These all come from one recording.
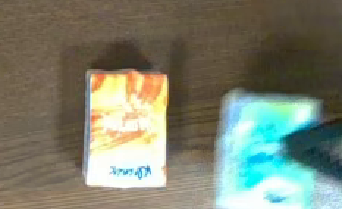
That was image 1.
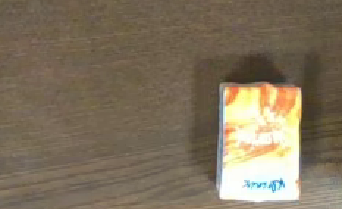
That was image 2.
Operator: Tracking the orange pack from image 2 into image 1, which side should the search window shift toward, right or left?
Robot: left
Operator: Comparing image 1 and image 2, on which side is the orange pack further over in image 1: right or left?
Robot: left
